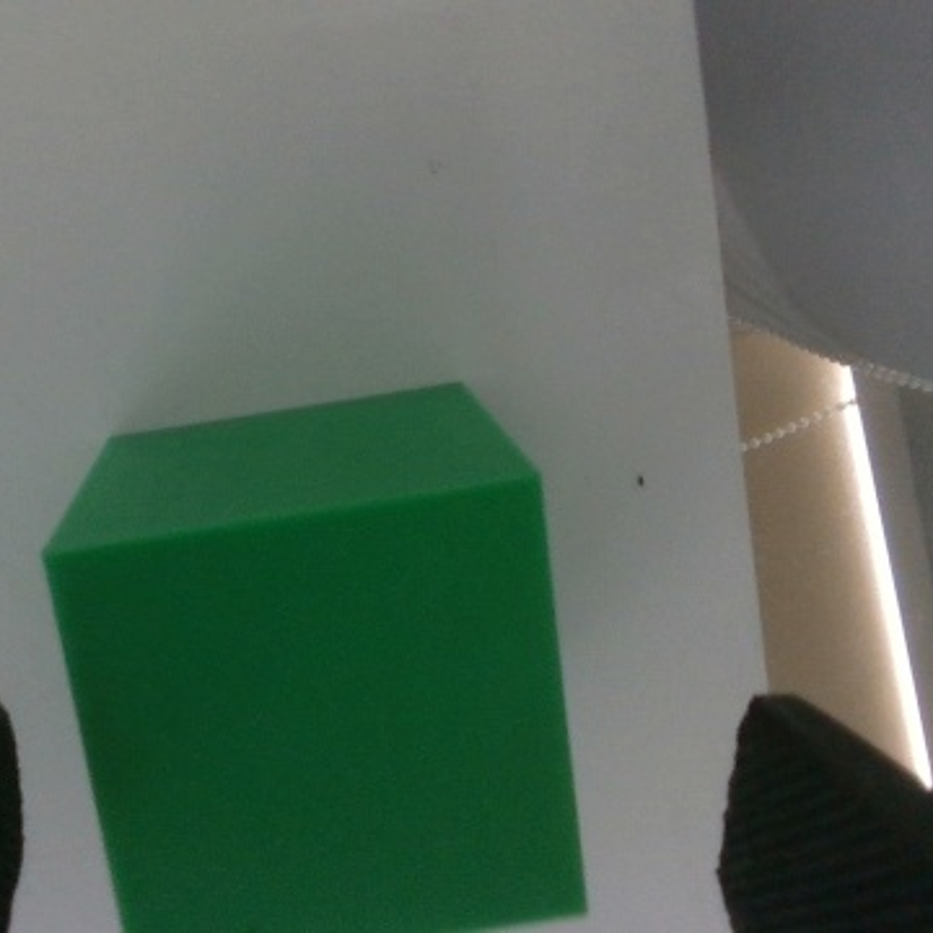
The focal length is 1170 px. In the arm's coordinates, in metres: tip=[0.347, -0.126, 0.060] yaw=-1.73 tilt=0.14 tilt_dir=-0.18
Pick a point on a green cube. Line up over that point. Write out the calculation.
Green cube: at (312, 659)
Spot straight below the gripper: (377, 764)
Error right in the picture ≈ -0.007 m
Error up in the picture ≈ 0.011 m
Picture right, in the arm's axes = (cos(yaw), sin(yaw)) = (cos(-1.73), sin(-1.73)) = (-0.159, -0.987)
Picture up, in the arm's axes = (-sin(yaw), cos(yaw)) = (0.987, -0.159)
Move = error right × picture right + error up × picture up = -0.007 × (-0.159, -0.987) + 0.011 × (0.987, -0.159) = (0.012, 0.005) m
Target = tip + move = (0.347, -0.126) + (0.012, 0.005) = (0.359, -0.121) m
Length of the move = √(0.012² + 0.005²) = 0.013 m
Already lined up (within 0.02 m)? 0.013 < 0.02, so yes
